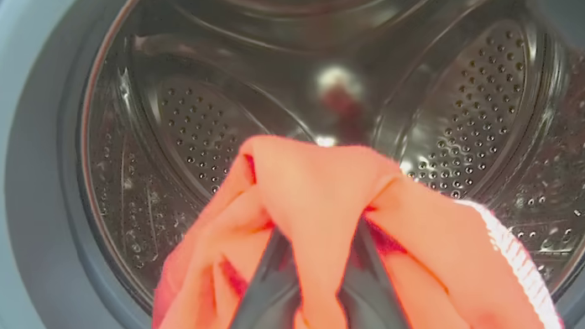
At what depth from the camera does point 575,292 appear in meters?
0.207

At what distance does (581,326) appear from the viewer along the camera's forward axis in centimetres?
19.9

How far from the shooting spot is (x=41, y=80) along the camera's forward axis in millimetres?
141

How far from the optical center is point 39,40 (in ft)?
0.407

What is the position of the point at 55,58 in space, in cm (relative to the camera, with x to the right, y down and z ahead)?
(-8.0, -3.6, 14.1)

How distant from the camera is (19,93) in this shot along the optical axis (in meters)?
0.134

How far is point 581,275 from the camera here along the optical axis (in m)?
0.203

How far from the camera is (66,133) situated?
7.31 inches

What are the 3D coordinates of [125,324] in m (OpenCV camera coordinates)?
(-0.099, 0.095, 0.251)

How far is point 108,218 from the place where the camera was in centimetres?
25.5

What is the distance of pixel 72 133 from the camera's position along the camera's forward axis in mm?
189
